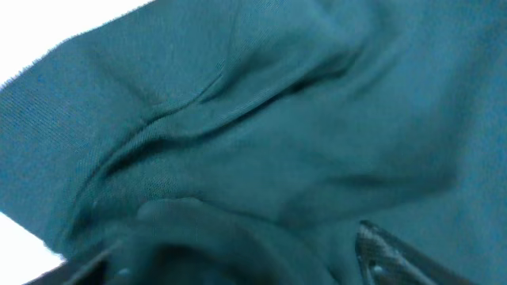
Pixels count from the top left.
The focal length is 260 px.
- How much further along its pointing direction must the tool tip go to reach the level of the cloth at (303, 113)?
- That'd be 8.8 cm.
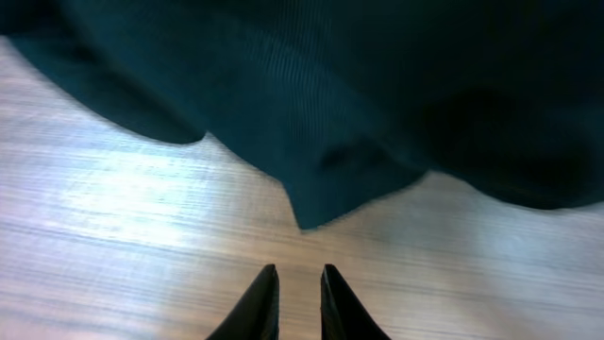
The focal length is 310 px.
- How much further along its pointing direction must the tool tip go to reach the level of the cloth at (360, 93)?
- That'd be 8.4 cm.
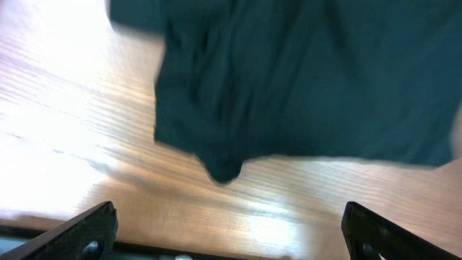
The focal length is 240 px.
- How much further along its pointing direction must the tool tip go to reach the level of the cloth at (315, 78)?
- That'd be 24.4 cm.
